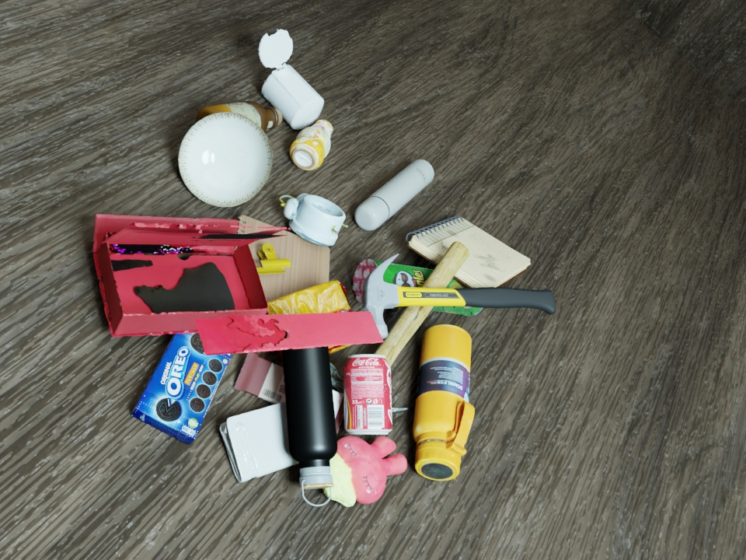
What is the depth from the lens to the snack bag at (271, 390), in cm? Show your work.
Opposite edges: (240, 369), (339, 409)
Actual span across the view ≈ 14.5 cm
Span in the image = √((339 − 240)² + (409 − 369)²) = 107 px
Focal length ≈ 710 px
Depth = focal length × actual span / span in the image = 710 × 14.5 / 107 = 96.2 cm
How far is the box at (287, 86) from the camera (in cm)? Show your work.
Opposite edges: (262, 36), (309, 125)
Actual span across the view ≈ 18.1 cm
Span in the image = √((309 − 262)² + (125 − 36)²) = 101 px
Depth = focal length × actual span / span in the image = 710 × 18.1 / 101 = 127.2 cm
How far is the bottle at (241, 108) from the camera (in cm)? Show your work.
Opposite edges: (202, 108), (282, 120)
Actual span across the view ≈ 13.7 cm
Span in the image = √((282 − 202)² + (120 − 108)²) = 81 px
Depth = focal length × actual span / span in the image = 710 × 13.7 / 81 = 120.1 cm
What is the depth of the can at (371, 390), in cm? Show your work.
Opposite edges: (368, 354), (368, 434)
Actual span across the view ≈ 10.9 cm
Span in the image = 434 − 354 = 80 px
Depth = focal length × actual span / span in the image = 710 × 10.9 / 80 = 96.7 cm
